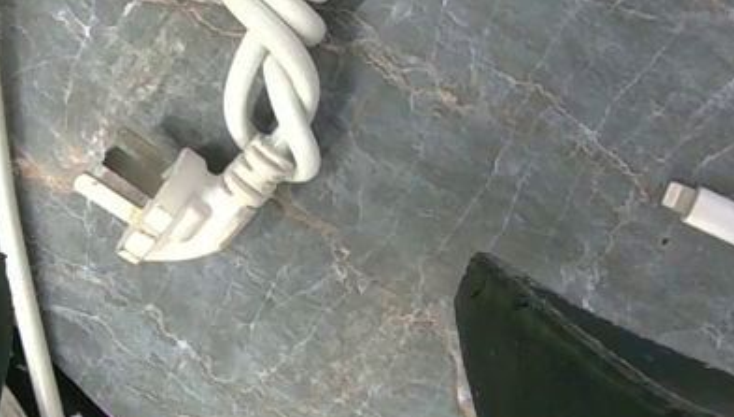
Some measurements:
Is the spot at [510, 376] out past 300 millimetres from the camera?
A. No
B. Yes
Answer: A. No
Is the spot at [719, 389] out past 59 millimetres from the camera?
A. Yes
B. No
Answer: A. Yes
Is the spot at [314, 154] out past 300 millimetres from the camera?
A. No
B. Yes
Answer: A. No
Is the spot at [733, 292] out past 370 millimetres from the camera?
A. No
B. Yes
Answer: A. No
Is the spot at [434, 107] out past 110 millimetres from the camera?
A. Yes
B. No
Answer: A. Yes
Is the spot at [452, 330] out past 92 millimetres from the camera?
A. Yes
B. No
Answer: A. Yes
